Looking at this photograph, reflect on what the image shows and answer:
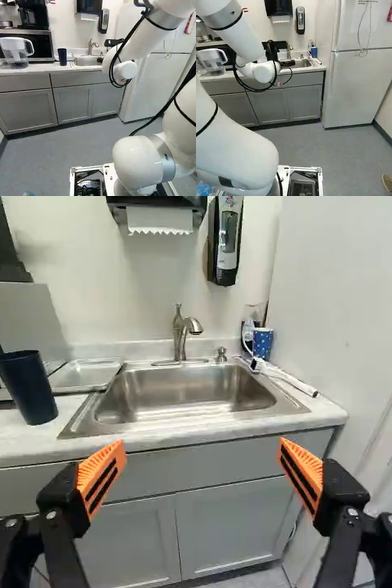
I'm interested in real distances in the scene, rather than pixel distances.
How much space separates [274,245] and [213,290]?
0.287 m

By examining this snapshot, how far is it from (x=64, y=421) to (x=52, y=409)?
38 millimetres

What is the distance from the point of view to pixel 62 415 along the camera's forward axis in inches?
18.96

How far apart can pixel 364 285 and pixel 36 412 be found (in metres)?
0.781

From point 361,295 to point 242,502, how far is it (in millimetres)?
592

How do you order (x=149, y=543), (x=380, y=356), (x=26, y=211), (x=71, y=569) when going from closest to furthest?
(x=71, y=569) → (x=380, y=356) → (x=149, y=543) → (x=26, y=211)

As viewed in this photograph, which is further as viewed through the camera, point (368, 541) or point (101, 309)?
point (101, 309)

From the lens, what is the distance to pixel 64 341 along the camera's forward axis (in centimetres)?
78.4

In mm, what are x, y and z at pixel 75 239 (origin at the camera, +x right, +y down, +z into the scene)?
(-422, -537, 692)

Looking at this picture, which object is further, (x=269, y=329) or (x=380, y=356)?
(x=269, y=329)

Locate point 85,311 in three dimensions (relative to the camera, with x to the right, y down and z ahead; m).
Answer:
(-0.447, -0.324, 0.798)

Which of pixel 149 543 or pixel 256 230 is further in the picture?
pixel 256 230

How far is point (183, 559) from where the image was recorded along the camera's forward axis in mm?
600

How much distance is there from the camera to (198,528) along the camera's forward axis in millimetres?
549

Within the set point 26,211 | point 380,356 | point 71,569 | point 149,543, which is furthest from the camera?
point 26,211

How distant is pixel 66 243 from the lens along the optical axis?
0.694m

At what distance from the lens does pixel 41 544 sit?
0.316 feet

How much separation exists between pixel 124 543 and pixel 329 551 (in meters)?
0.622

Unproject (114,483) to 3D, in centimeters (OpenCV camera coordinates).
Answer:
(-18.7, 21.2, 43.6)

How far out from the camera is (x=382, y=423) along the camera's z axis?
387mm

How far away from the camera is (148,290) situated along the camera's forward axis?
80.2 centimetres

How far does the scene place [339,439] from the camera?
49.5 centimetres

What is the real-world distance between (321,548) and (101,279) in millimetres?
1195
